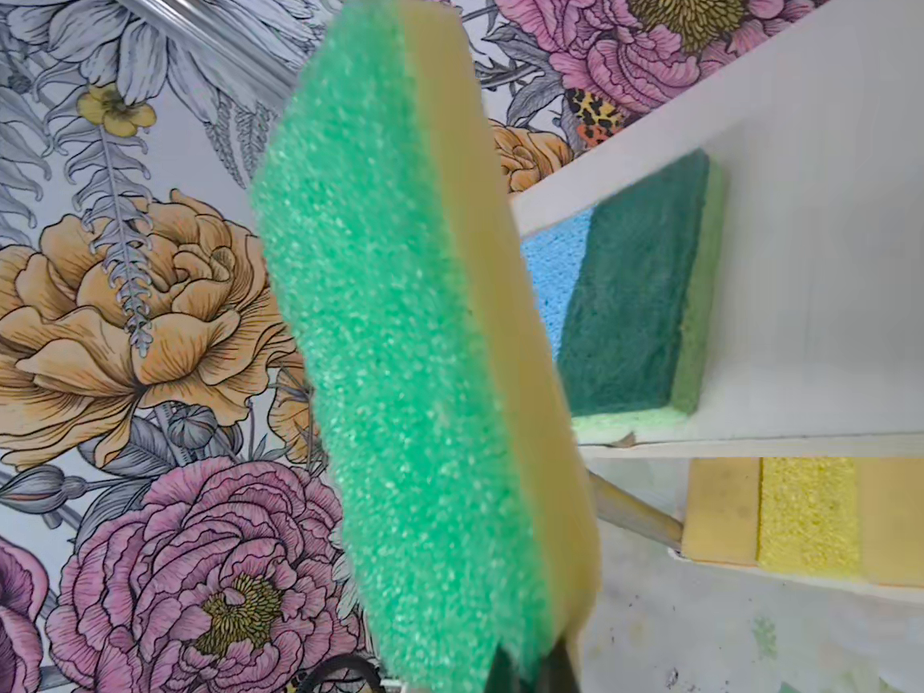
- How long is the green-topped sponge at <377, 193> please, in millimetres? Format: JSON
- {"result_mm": 105}
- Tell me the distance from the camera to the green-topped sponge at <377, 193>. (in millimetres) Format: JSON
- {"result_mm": 96}
